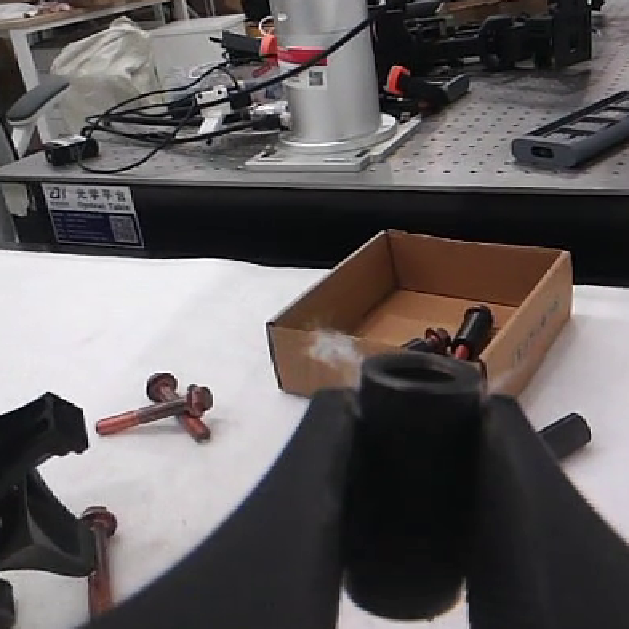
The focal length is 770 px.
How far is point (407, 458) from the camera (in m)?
0.104
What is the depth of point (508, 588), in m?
0.073
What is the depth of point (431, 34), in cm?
106.6
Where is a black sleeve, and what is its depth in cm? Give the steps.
Pixel: (408, 511)
Edge pixels: (397, 620), (426, 352)
Size in pixels = √((426 − 397)² + (620 − 352)²) = 270 px
Real size ≈ 3.7 cm
Distance from the camera = focal length × real size / size in pixels = 770 × 3.7 / 270 = 10.6 cm
